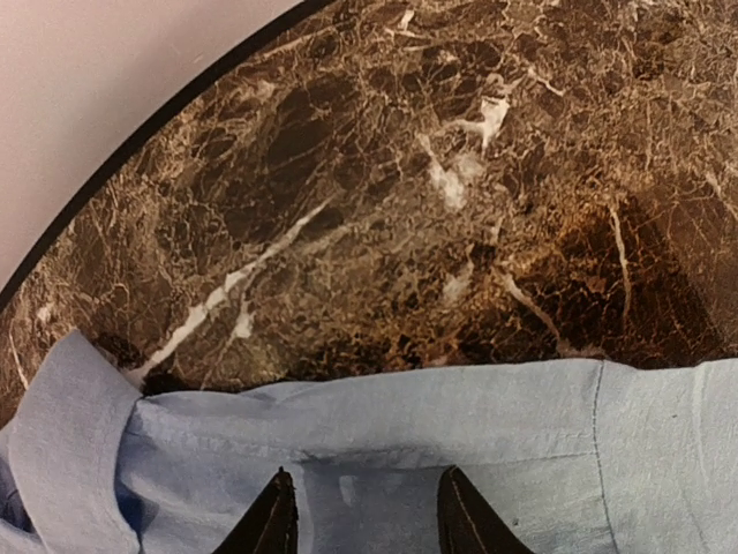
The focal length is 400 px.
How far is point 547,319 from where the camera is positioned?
103mm

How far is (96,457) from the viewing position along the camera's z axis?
95 mm

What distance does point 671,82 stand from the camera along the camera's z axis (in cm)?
10.4

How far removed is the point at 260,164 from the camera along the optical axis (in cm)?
13.1

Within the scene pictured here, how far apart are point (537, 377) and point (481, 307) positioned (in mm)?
26

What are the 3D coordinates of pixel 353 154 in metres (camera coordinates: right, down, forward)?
(-0.002, -0.040, 0.124)

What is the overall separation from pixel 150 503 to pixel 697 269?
18.5 centimetres

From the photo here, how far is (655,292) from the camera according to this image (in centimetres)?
9.7

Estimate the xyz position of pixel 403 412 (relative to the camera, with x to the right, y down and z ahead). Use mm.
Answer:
(11, 33, 95)

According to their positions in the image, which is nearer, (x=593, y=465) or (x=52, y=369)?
(x=593, y=465)

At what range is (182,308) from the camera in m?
0.129

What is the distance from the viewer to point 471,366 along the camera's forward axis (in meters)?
0.097

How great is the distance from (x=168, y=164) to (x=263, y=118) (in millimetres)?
43

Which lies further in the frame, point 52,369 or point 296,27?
point 296,27

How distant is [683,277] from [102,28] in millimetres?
235

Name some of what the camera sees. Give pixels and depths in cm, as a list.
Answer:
- black curved rail (138, 139): 15.4 cm
- cloth (484, 427): 9.0 cm

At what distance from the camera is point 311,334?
11.7 centimetres

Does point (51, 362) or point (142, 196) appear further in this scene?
point (142, 196)
